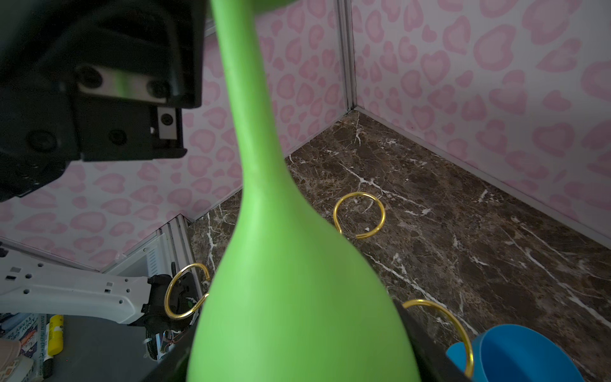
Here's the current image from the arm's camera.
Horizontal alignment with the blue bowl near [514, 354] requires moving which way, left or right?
Right.
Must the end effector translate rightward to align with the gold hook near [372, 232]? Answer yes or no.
Yes.
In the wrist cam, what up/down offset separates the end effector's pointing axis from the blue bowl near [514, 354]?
Down: 20.3 centimeters.
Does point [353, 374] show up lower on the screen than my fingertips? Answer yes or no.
Yes.
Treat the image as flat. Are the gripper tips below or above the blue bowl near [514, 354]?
Above.
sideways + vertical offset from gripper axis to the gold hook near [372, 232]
Right: 16.4 centimeters, down: 21.4 centimeters.
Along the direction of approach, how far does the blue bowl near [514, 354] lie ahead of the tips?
8.8 centimeters.
